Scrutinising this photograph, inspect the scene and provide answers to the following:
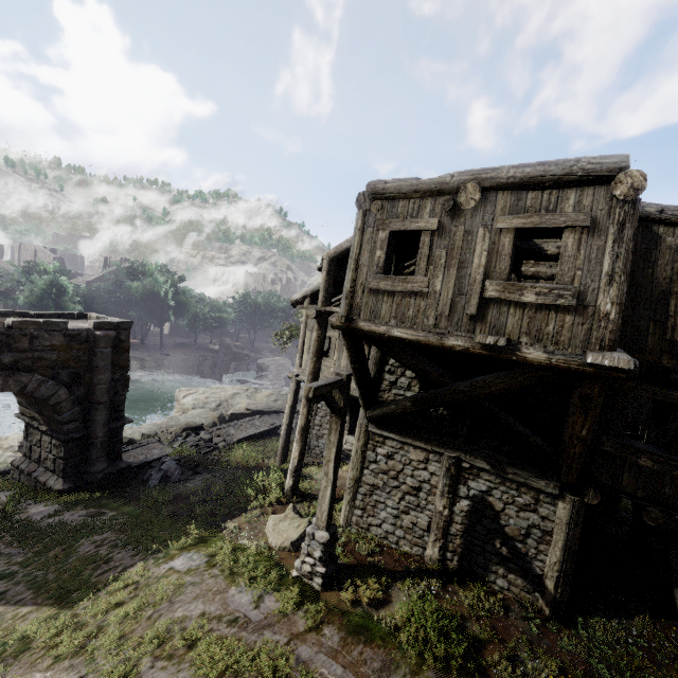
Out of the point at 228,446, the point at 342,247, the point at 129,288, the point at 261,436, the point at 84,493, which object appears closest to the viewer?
the point at 342,247

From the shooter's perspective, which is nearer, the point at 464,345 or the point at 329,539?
the point at 464,345

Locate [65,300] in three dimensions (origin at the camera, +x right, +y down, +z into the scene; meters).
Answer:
(-30.52, -4.31, 37.78)

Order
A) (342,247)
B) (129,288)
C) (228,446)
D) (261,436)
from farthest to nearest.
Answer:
(129,288)
(261,436)
(228,446)
(342,247)

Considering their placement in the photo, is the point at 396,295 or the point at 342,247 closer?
the point at 396,295

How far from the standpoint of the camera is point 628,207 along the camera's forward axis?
5004 mm

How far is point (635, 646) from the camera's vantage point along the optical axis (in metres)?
6.51

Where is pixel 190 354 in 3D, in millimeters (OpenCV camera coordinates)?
(-23613, 2437, 53781)

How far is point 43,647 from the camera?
5570mm

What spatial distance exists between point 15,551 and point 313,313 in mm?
9281

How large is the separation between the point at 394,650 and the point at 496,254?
284 inches

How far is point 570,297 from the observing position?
17.2 ft

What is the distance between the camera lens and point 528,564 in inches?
291

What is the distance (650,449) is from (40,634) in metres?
11.4

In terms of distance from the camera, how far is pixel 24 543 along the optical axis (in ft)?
26.8

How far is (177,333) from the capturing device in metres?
71.1

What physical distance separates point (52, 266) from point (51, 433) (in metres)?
42.7

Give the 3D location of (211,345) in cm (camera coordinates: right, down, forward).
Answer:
(-2288, 123, 6075)

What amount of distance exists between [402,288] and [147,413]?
99.1 feet

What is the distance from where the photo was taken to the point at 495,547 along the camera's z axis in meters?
7.74

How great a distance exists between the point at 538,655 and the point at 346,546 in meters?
4.46

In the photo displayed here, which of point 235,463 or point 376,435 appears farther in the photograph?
point 235,463

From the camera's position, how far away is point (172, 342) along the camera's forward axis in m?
58.6
